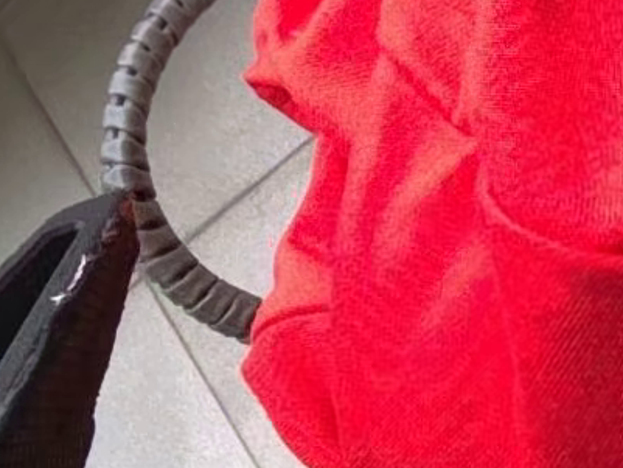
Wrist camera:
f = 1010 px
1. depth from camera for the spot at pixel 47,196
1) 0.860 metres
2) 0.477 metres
1
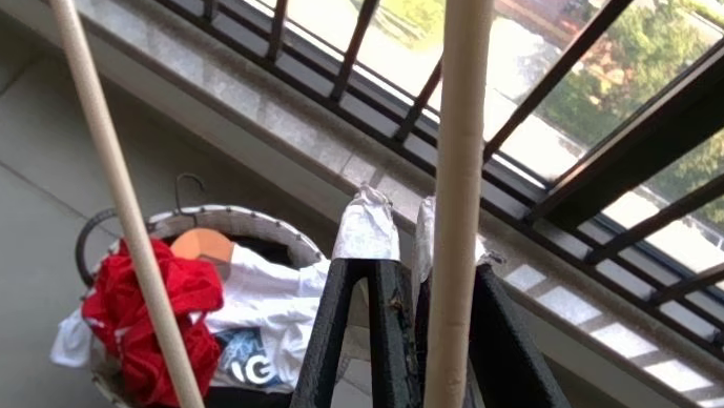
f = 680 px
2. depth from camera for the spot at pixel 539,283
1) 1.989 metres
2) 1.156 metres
2
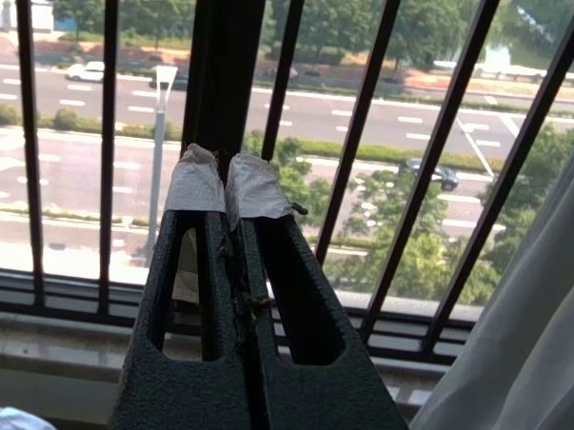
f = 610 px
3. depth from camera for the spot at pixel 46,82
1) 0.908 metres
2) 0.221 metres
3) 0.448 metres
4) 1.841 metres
1
